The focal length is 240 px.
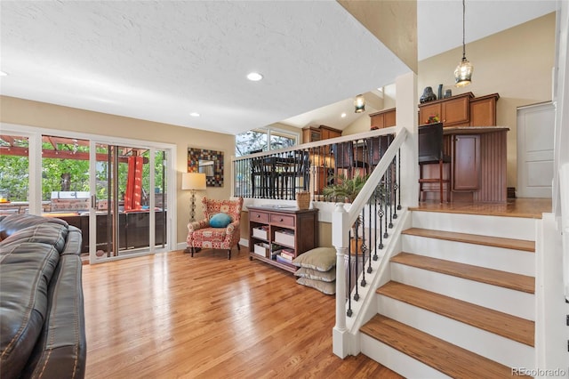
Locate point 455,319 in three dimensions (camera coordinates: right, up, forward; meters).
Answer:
(1.05, -0.80, 1.47)

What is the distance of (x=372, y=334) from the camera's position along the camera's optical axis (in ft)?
5.40

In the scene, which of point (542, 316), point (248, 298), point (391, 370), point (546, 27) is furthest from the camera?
point (546, 27)

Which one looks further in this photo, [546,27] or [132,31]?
[546,27]

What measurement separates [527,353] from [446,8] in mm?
5187

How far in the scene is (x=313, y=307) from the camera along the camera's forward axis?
2.40 m

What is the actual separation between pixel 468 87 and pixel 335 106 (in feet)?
10.6

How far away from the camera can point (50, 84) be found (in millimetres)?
2797

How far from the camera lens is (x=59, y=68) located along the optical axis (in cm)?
243

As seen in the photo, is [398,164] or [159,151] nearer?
[398,164]

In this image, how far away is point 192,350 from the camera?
1757 mm

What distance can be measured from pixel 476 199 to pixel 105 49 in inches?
199

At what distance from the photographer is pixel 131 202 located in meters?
4.28

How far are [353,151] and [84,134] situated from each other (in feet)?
13.7

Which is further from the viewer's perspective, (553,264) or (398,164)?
(398,164)

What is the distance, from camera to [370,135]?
2.95m

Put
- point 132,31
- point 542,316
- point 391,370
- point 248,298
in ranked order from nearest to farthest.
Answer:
point 542,316, point 391,370, point 132,31, point 248,298

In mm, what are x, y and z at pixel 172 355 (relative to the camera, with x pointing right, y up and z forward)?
(-801, -1182, 1709)

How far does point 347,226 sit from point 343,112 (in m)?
6.68

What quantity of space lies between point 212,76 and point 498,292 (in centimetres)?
306

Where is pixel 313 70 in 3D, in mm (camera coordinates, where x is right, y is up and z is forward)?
(304, 1250, 2525)

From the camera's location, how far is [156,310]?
7.65ft

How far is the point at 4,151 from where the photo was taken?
333 centimetres
